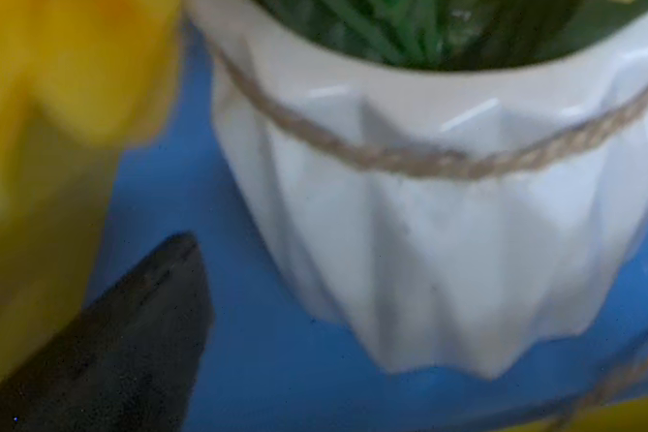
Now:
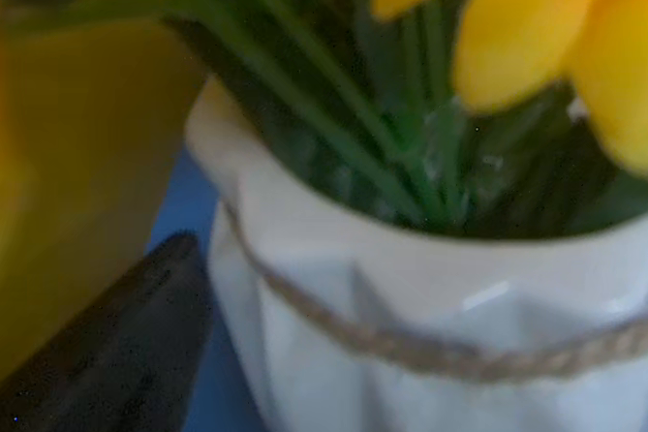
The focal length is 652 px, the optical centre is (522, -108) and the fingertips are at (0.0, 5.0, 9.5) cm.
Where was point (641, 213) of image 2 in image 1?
[593, 42]
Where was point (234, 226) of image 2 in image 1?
[241, 82]
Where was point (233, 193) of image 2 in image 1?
[242, 52]
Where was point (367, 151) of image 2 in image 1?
[358, 10]
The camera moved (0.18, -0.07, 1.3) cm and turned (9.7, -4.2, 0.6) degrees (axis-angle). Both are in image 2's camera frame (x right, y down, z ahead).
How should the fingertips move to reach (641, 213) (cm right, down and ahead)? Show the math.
In image 1: (593, 42)
Lens distortion: small, but non-square pixels can throw off triangulation
Depth: about 7.7 cm
Right of the camera: about 1.4 cm
Down from the camera: about 3.6 cm
From the fingertips = (right, down, depth) - fingertips = (1.4, 3.6, 7.7) - (0.0, 5.0, 9.5) = (1.4, -1.4, -1.8) cm
Would closing now pinch that exact spot? no
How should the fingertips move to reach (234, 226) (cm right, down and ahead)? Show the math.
In image 1: (241, 82)
Lens distortion: small, but non-square pixels can throw off triangulation
Depth: about 8.0 cm
Right of the camera: about -3.6 cm
Down from the camera: about 3.9 cm
From the fingertips = (right, down, depth) - fingertips = (-3.6, 3.9, 8.0) - (0.0, 5.0, 9.5) = (-3.6, -1.1, -1.5) cm
Would closing now pinch that exact spot? maybe
